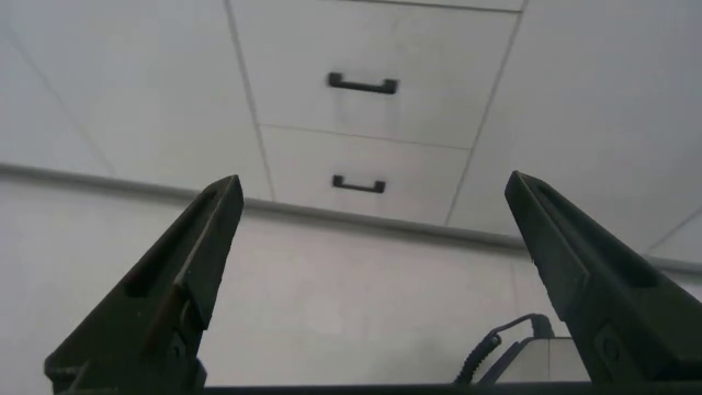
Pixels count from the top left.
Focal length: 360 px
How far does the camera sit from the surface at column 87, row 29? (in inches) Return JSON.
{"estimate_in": 22.2}
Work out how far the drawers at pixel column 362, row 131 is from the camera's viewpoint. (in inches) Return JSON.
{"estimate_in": 24.4}
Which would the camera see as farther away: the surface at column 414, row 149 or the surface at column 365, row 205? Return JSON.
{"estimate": "surface at column 365, row 205"}
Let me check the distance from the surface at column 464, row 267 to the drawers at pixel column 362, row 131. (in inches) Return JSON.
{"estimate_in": 17.1}
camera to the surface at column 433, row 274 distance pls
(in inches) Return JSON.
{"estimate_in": 32.5}
